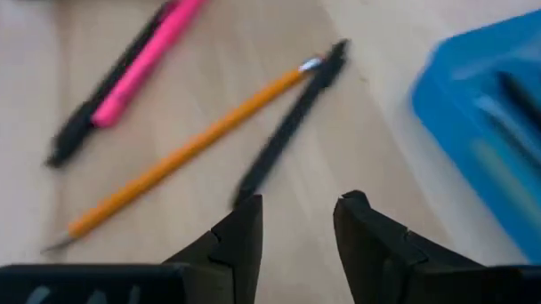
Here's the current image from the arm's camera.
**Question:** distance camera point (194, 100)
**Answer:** 7.1 in.

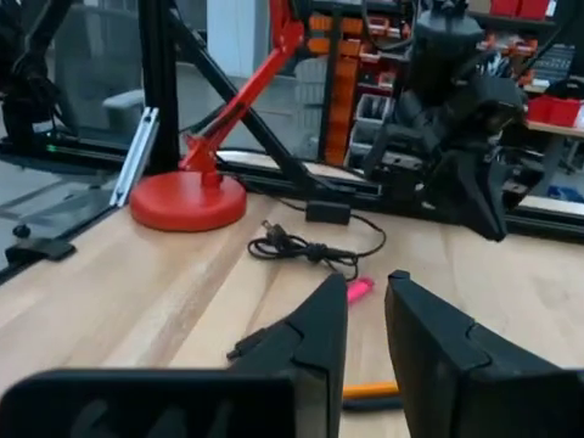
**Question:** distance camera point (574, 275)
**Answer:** 17.4 in.

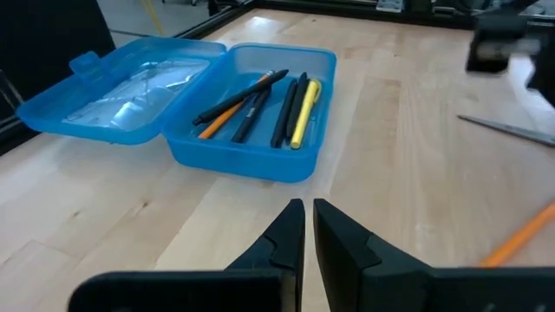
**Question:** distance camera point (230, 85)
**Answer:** 13.7 in.

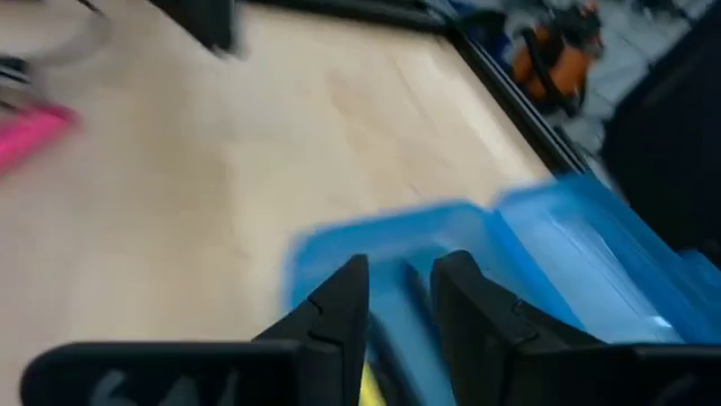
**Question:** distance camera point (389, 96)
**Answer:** 13.8 in.

